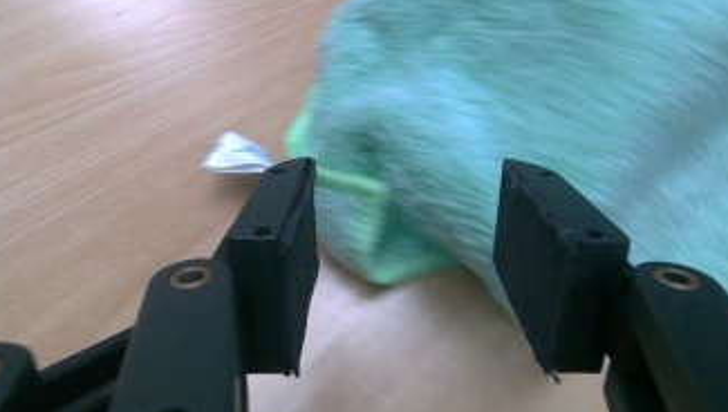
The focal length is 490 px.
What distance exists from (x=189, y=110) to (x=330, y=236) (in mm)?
84

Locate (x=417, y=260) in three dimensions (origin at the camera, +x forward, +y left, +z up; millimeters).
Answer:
(157, -17, -18)

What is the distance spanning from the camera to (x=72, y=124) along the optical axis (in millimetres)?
189

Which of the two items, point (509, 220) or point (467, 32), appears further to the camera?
point (467, 32)

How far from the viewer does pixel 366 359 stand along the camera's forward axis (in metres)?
0.144

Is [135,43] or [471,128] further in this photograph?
[135,43]

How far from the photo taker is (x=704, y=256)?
0.157 meters

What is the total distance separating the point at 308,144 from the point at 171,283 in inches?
4.06

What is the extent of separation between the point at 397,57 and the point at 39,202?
134 millimetres

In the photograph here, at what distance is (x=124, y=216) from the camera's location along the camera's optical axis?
0.554ft

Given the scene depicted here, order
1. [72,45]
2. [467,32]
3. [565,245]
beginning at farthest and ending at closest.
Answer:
[72,45], [467,32], [565,245]

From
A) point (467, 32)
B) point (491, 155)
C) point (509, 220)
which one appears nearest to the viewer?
point (509, 220)

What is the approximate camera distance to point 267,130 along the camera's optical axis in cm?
18.8

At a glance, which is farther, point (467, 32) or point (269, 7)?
point (269, 7)

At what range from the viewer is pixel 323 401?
138 mm

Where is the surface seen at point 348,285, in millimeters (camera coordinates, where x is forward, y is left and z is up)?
(156, 5, -25)

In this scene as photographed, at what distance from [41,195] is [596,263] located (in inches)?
7.08

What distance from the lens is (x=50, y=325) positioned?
149mm

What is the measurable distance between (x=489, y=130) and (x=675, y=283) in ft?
0.264

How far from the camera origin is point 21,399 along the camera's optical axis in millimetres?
56

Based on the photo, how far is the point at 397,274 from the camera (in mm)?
155

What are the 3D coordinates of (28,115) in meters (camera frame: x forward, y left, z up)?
(0.192, 0.131, 0.035)

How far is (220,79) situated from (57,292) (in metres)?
0.100
